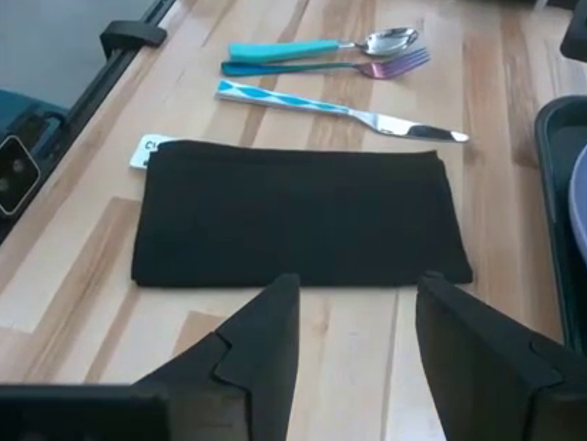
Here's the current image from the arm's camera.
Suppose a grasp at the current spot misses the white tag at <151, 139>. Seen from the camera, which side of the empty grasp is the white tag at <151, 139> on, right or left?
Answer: left
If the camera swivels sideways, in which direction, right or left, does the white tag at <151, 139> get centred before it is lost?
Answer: left
